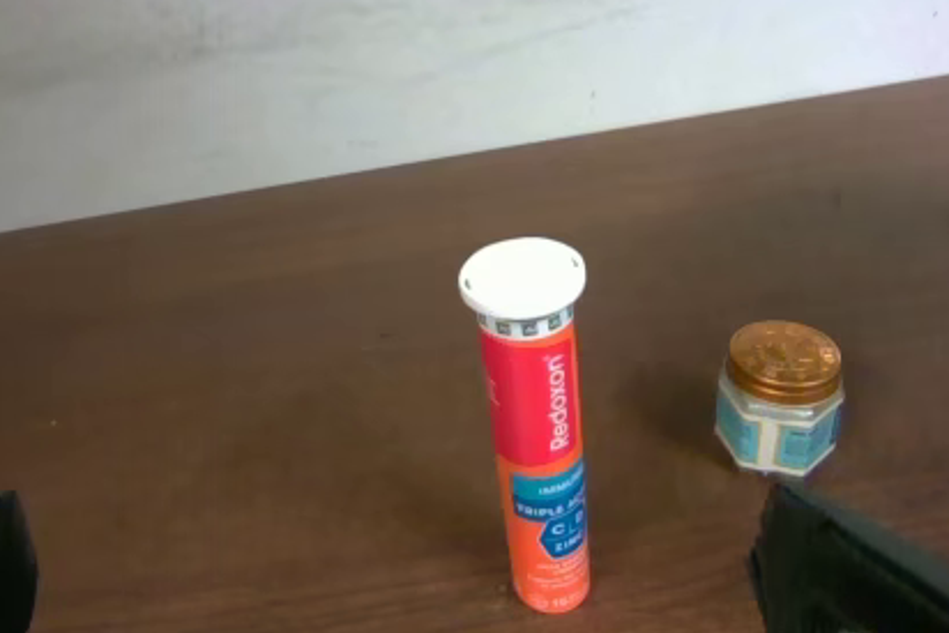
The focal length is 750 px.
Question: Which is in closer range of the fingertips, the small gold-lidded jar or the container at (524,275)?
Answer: The container.

